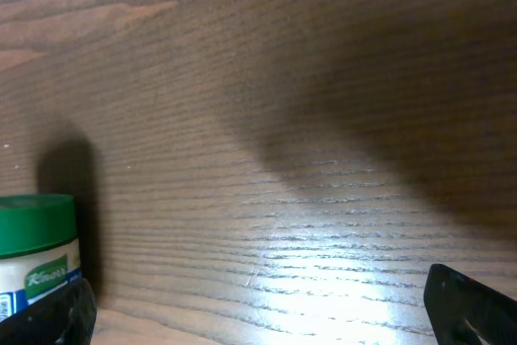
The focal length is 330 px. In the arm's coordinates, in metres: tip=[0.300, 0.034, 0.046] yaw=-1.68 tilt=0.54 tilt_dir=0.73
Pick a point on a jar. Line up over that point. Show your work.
Jar: at (3, 238)
Spot straight below the gripper: (305, 248)
Error right in the image ≈ -0.133 m
Error up in the image ≈ 0.003 m
Image right, in the arm's axes = (cos(yaw), sin(yaw)) = (cos(-1.68), sin(-1.68)) = (-0.109, -0.994)
Image up, in the arm's axes = (-sin(yaw), cos(yaw)) = (0.994, -0.109)
Move = error right × image right + error up × image up = -0.133 × (-0.109, -0.994) + 0.003 × (0.994, -0.109) = (0.017, 0.132) m
Goal = tip + move = (0.300, 0.034) + (0.017, 0.132) = (0.317, 0.166) m
Length of the move = √(0.017² + 0.132²) = 0.133 m
Lined up to begin with (within 0.02 m)? 0.133 ≥ 0.02, so no
